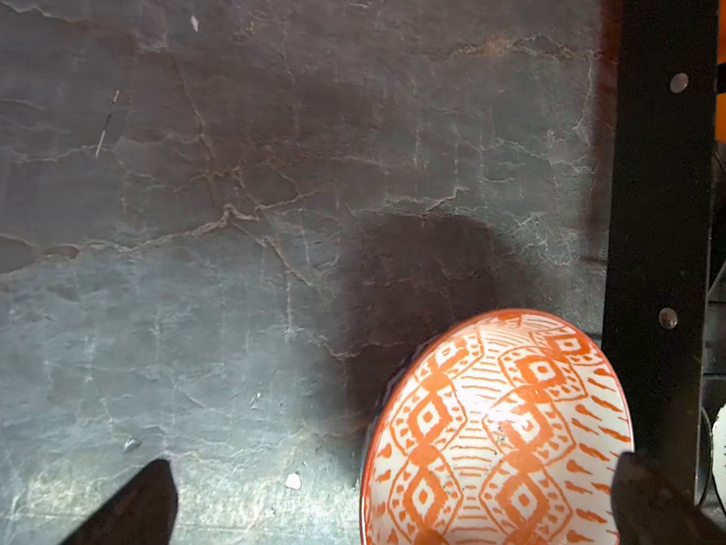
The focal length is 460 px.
(1) how far is the spot at column 436, row 502 from the spot at column 543, row 237 in real life
I need it in m. No need to be exact.
Solution: 0.13 m.
(2) Relative to the camera, is the spot at column 335, row 504 farther off than the spot at column 101, row 69?
Solution: Yes.
(3) What is the distance between the camera and the spot at column 543, row 237? I need it in m. No need to be exact.
Solution: 0.24 m.
(4) The spot at column 436, row 502 — depth? I need it in m. No need to be exact.
Solution: 0.21 m.
(5) Is the spot at column 512, row 43 less than 0.1 m from the camera?
Solution: No.
(6) The spot at column 219, row 516 is how far from the camera? I need it in m. No need to be exact.
Solution: 0.20 m.
